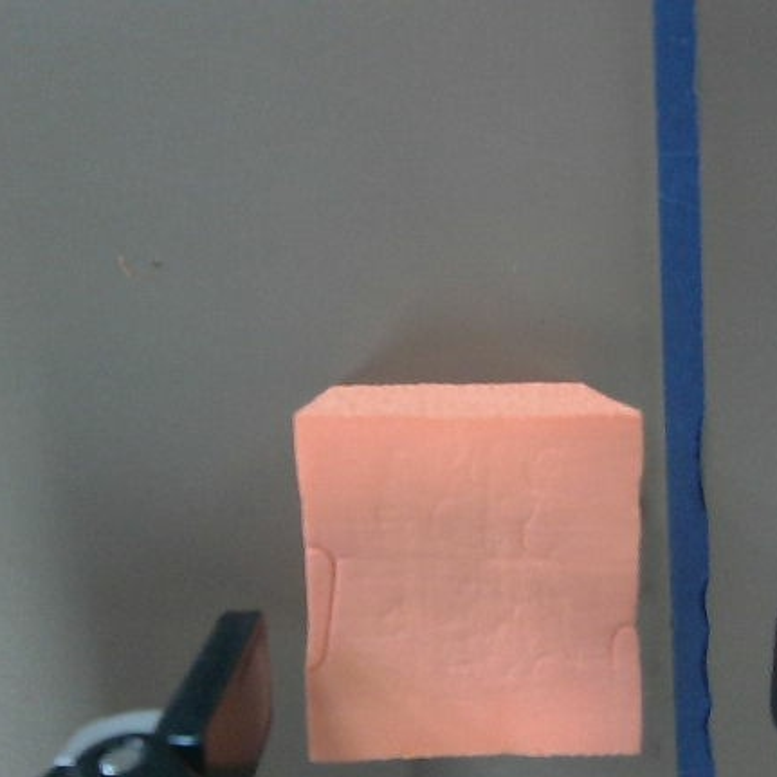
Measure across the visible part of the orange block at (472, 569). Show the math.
Physical size: about 5.3 cm
Opposite edges: (306, 574), (636, 566)
Apparent size = sqrt((636 - 306)^2 + (574 - 566)^2) = 330 px
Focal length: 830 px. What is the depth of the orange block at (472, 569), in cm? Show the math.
Distance = focal length * physical size / apparent size = 830 * 5.3 / 330 = 13.3 cm
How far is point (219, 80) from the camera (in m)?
0.178
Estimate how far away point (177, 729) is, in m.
0.106
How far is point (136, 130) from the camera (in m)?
0.178
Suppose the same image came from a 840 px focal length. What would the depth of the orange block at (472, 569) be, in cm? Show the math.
Distance = focal length * physical size / apparent size = 840 * 5.3 / 330 = 13.5 cm
